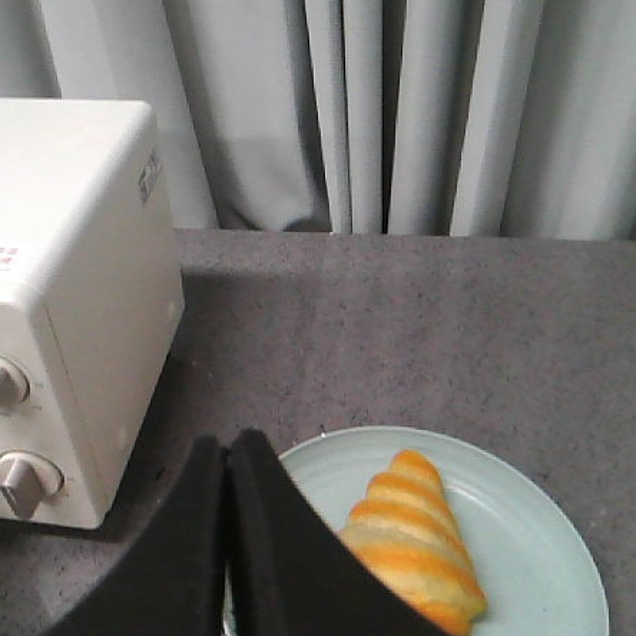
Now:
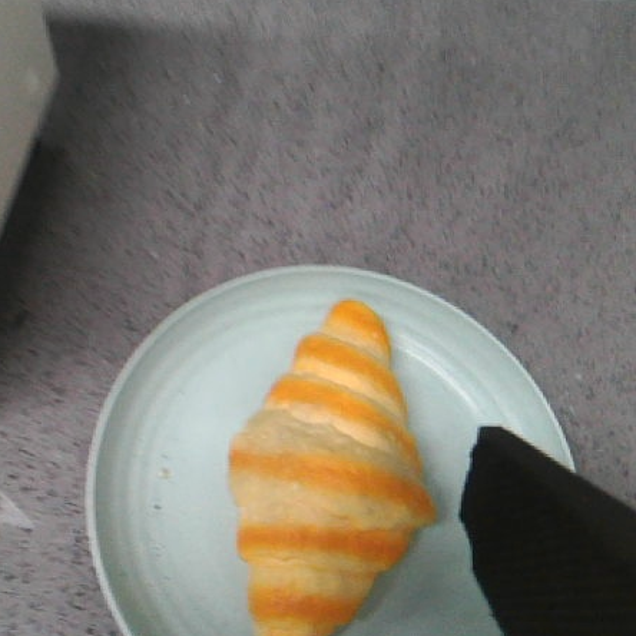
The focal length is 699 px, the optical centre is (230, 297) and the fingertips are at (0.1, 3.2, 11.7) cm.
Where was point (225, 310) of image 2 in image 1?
[311, 461]
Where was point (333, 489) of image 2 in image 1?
[400, 570]
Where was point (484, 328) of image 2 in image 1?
[520, 473]
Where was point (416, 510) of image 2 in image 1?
[467, 590]
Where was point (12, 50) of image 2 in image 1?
[159, 289]
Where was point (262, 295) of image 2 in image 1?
[339, 449]
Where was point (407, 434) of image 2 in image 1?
[457, 540]
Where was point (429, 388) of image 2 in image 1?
[478, 520]
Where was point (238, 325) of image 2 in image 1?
[322, 474]
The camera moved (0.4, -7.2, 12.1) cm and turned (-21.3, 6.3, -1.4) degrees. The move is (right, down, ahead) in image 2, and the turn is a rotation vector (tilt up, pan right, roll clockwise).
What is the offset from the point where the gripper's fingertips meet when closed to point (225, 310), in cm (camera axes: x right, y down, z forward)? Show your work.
Same point in image 1: (311, 461)
Lens distortion: small
With the camera's turn undone = (311, 461) rotated by (21.3, -6.3, 1.4) degrees = (231, 198)
Parallax in y = 198 − 310 = -112 px
Pixels from centre = 198 − 297 = -99 px
Depth = (focal length × move down − pixels from centre × move ahead) / parallax = (699 × (-7.2) − (-99) × 12.1) / (-112) = (-5032.8 − (-1197.9)) / (-112) = -3834.9 / (-112) = 34.2 cm
Right of the camera = (x − centre x) × depth / focal length = (225 − 230) × 34.2 / 699 = -0.2 cm
Down from the camera = (y − centre y) × depth / focal length = (310 − 297) × 34.2 / 699 = 0.6 cm
From the fingertips = (right, down, depth) − fingertips = (-0.2, 0.6, 34.2) − (0.1, 3.2, 11.7) = (-0.3, -2.6, 22.5) cm
If I closed now, would that point be between the fingertips? no
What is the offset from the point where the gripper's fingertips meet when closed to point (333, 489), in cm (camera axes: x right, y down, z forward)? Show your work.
Same point in image 1: (400, 570)
Lens distortion: small
With the camera's turn undone = (400, 570) rotated by (21.3, -6.3, 1.4) degrees = (308, 298)
Parallax in y = 298 − 489 = -191 px
Pixels from centre = 298 − 297 = 1 px
Depth = (focal length × move down − pixels from centre × move ahead) / parallax = (699 × (-7.2) − 1 × 12.1) / (-191) = (-5032.8 − 12.1) / (-191) = -5044.9 / (-191) = 26.4 cm
Right of the camera = (x − centre x) × depth / focal length = (333 − 230) × 26.4 / 699 = 3.9 cm
Down from the camera = (y − centre y) × depth / focal length = (489 − 297) × 26.4 / 699 = 7.3 cm
From the fingertips = (right, down, depth) − fingertips = (3.9, 7.3, 26.4) − (0.1, 3.2, 11.7) = (3.8, 4.1, 14.7) cm
If I closed now, would that point be between the fingertips? no
